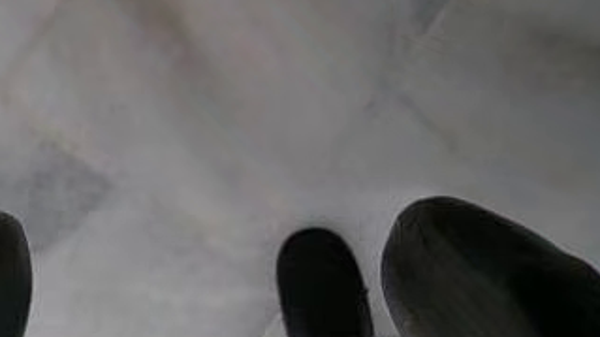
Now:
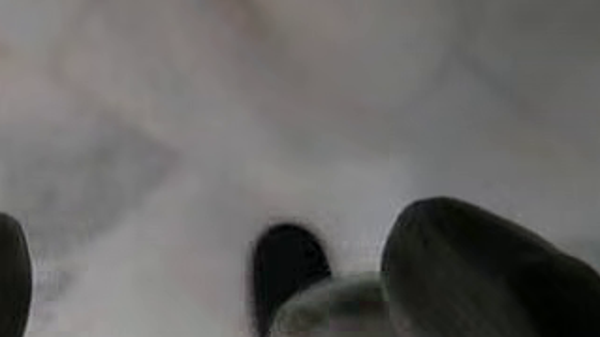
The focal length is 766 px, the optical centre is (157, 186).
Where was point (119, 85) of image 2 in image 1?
[60, 114]
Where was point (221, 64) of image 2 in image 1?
[156, 97]
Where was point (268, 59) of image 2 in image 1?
[200, 92]
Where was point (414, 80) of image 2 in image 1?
[340, 115]
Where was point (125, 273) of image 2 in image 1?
[59, 294]
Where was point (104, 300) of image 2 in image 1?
[39, 319]
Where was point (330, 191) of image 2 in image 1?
[256, 221]
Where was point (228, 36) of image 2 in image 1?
[164, 70]
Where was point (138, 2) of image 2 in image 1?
[80, 36]
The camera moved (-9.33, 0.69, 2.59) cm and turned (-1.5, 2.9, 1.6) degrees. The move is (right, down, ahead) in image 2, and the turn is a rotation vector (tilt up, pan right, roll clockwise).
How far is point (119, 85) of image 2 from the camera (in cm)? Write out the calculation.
Match in image 1: (60, 114)
Lens distortion: small
Without the rotation = (60, 114) rotated by (1.5, -2.9, -1.6) degrees = (18, 96)
Shift in x = 18 − 119 = -101 px
Pixels from centre = 18 − 157 = -139 px
Depth = (focal length × move right − pixels from centre × move ahead) / shift = (766 × (-9.33) − (-139) × 2.59) / (-101) = (-7146.78 − (-360.01)) / (-101) = -6786.77 / (-101) = 67.2 cm
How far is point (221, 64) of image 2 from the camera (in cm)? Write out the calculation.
Match in image 1: (156, 97)
Lens distortion: small
Without the rotation = (156, 97) rotated by (1.5, -2.9, -1.6) degrees = (114, 77)
Shift in x = 114 − 221 = -107 px
Pixels from centre = 114 − 157 = -43 px
Depth = (focal length × move right − pixels from centre × move ahead) / shift = (766 × (-9.33) − (-43) × 2.59) / (-107) = (-7146.78 − (-111.37)) / (-107) = -7035.41 / (-107) = 65.8 cm
